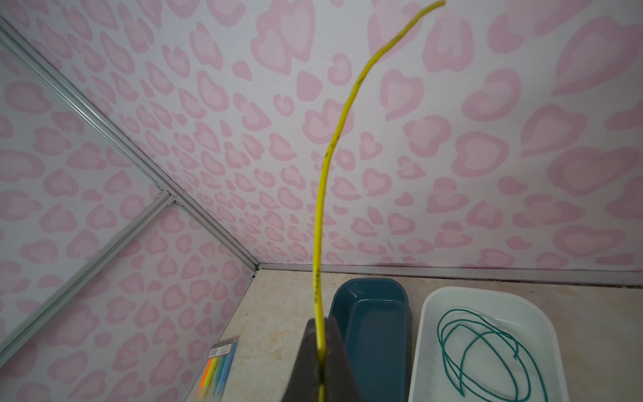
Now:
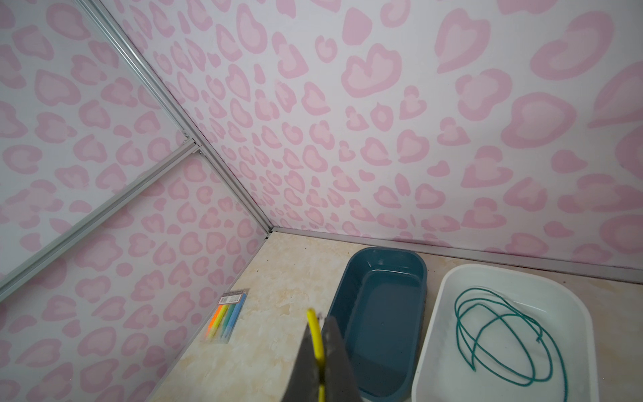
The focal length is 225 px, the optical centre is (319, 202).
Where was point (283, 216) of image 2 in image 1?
[267, 252]
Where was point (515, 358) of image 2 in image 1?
[499, 378]
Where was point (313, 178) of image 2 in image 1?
[291, 216]
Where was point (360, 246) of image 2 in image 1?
[345, 277]
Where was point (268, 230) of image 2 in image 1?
[255, 268]
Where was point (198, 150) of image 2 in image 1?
[173, 201]
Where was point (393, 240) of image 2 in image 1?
[376, 265]
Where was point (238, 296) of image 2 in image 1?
[228, 346]
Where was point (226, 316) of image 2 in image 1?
[217, 369]
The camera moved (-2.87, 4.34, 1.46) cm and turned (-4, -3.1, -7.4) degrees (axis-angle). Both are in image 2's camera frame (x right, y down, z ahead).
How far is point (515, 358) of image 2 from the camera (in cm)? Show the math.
Match in image 1: (499, 378)
Lens distortion: small, but non-square pixels can throw off triangulation
Estimated depth ~ 31.8 cm
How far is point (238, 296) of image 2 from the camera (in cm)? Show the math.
Match in image 1: (228, 346)
Lens distortion: small, but non-square pixels can throw off triangulation
Estimated depth ~ 67.4 cm
